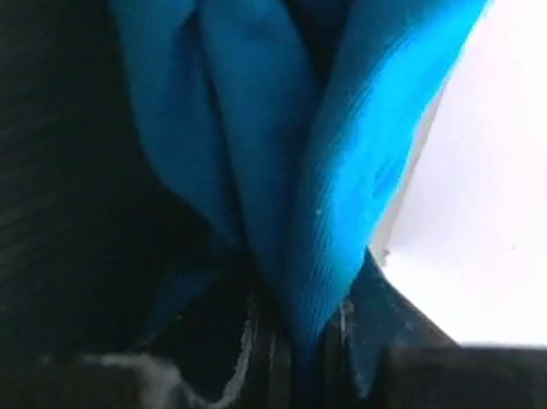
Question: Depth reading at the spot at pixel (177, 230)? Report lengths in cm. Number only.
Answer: 19.3

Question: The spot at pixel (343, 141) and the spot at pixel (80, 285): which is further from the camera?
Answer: spot at pixel (80, 285)

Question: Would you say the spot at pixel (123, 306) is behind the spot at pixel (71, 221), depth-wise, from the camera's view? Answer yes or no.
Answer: yes

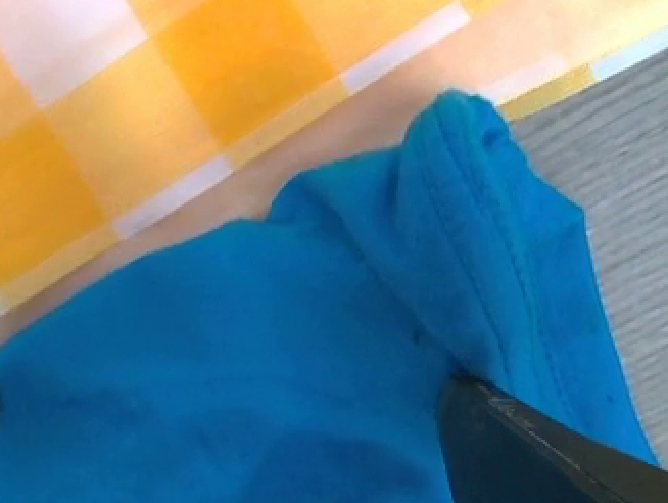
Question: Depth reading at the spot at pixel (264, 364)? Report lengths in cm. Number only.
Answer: 15.3

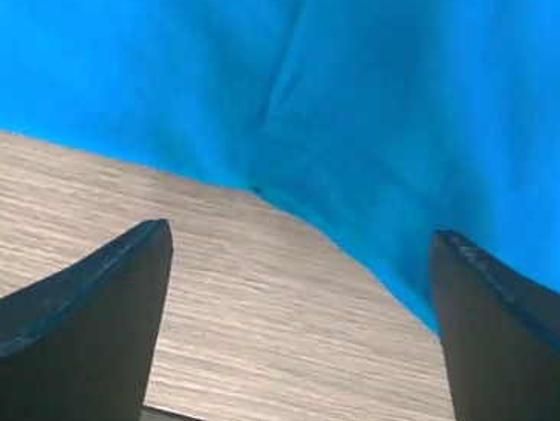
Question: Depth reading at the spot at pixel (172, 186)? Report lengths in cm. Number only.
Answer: 18.7

